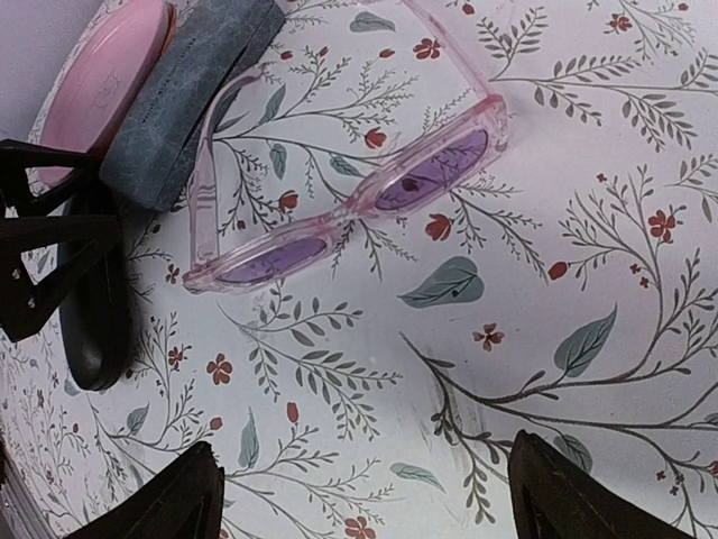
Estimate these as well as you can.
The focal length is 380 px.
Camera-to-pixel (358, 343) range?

6 in.

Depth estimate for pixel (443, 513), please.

5 in.

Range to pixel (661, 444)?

4 in.

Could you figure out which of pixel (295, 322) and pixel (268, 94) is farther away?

Pixel (268, 94).

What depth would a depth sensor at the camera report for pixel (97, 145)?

9 in.

